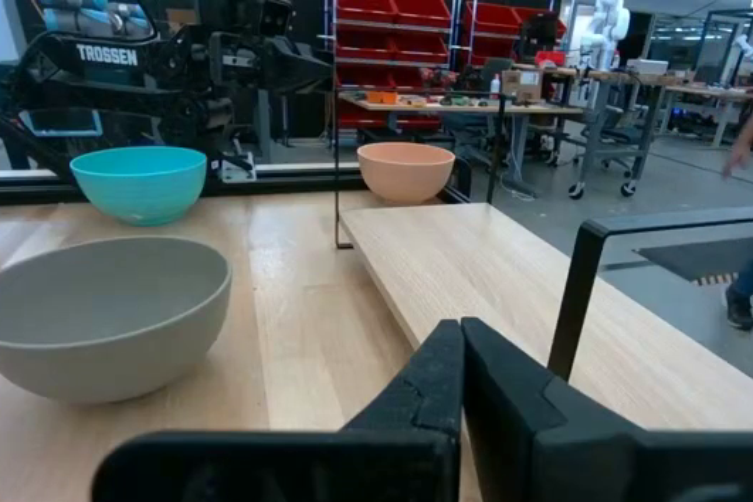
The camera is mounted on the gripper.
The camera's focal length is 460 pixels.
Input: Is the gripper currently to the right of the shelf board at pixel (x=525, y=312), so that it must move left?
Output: nope
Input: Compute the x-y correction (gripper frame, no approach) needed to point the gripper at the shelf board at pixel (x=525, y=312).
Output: 7.6 cm to the right; 10.7 cm down
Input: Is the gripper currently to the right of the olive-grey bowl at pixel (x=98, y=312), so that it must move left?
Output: yep
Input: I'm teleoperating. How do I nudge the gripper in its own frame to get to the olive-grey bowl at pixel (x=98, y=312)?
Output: 24.6 cm to the left; 10.2 cm down; 21.0 cm forward
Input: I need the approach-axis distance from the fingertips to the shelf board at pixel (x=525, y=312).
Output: around 22.1 cm
